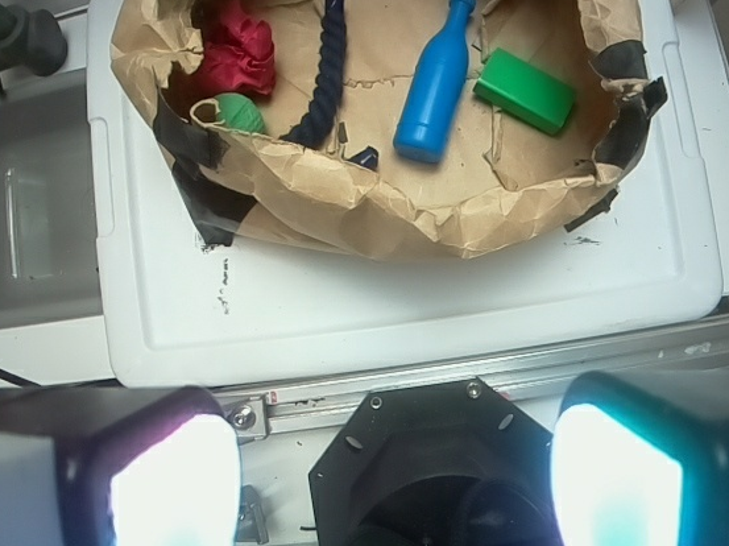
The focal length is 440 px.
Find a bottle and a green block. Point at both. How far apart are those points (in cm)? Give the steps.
Bottle: at (433, 82), depth ≈ 26.7 cm
Green block: at (525, 90), depth ≈ 27.1 cm
Gap in the image plane ≈ 5.9 cm
Depth gap = 27.1 - 26.7 = 0.4 cm
Distance = √(gap in the image plane² + depth gap²) = √(5.9² + 0.4²) = 5.9 cm
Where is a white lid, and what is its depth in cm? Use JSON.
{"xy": [417, 306], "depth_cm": 27.9}
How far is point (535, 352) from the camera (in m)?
0.277
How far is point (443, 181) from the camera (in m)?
0.289
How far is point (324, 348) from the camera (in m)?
0.277
